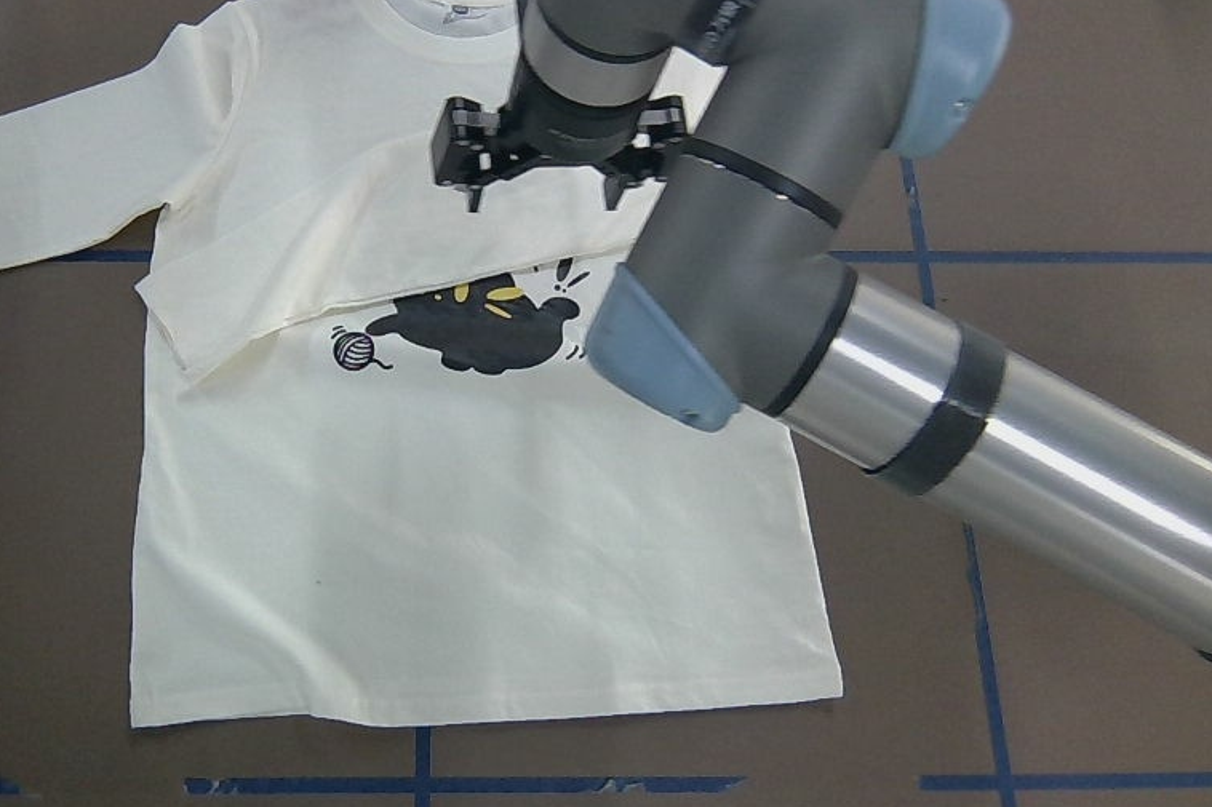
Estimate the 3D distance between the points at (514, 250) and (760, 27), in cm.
44.1
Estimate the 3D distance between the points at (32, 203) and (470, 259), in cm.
35.8
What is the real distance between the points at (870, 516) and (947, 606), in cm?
8.0
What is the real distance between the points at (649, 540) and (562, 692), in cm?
12.8
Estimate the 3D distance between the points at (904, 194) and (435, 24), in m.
0.422
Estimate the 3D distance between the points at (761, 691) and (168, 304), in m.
0.529
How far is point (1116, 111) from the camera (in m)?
0.949
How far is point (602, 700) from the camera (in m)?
0.769
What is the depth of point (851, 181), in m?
0.472
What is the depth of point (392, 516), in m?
0.817
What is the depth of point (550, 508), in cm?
82.1
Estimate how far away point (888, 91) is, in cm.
45.9
